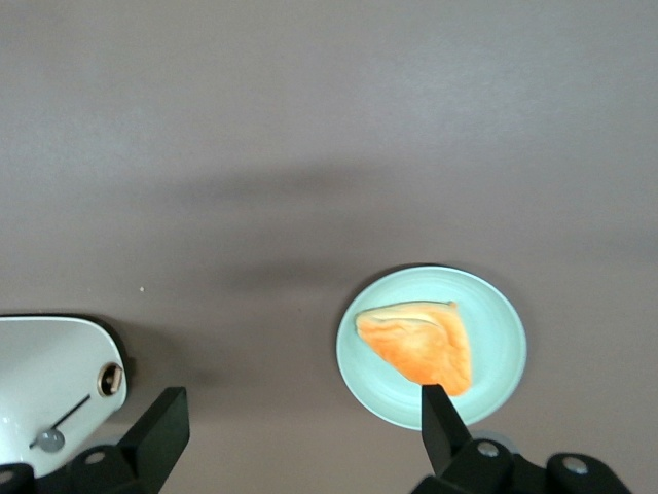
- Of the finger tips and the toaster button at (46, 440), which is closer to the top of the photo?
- the finger tips
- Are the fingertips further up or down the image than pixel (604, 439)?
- up
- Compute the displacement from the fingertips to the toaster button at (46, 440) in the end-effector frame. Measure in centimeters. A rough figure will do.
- left 26 cm; down 15 cm; forward 19 cm
